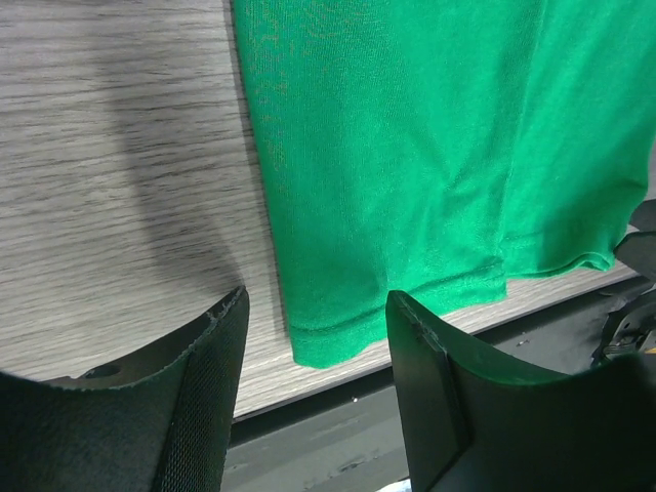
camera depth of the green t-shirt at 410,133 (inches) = 6
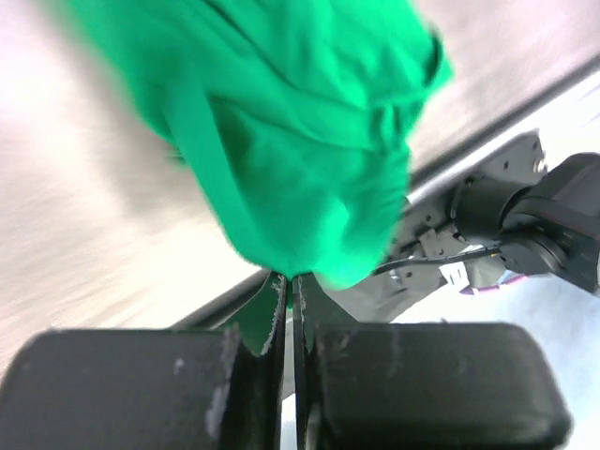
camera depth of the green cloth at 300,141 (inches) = 11
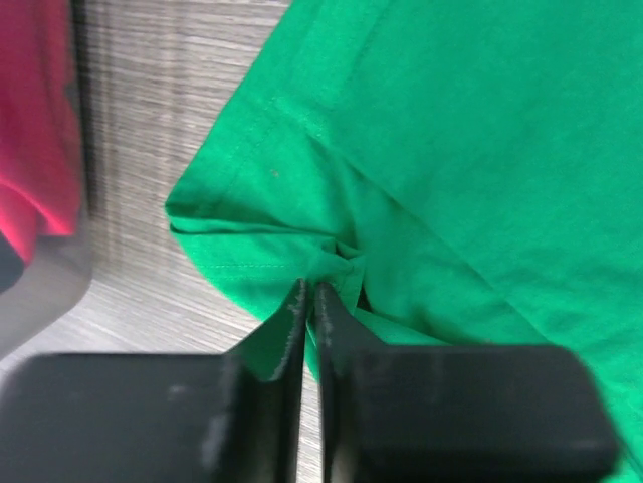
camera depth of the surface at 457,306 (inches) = 6
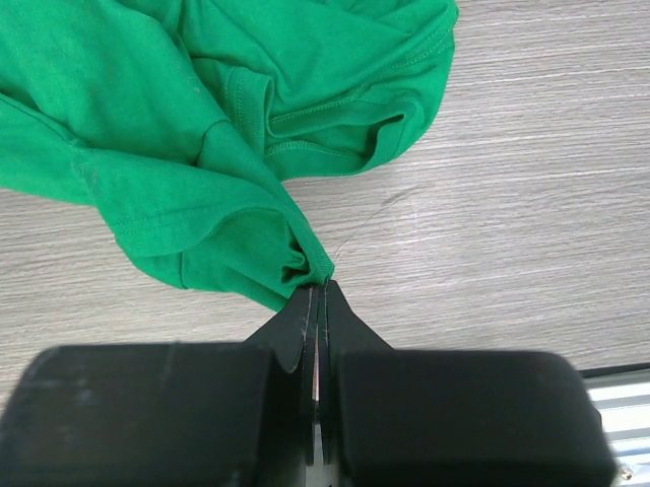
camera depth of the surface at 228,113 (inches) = 10
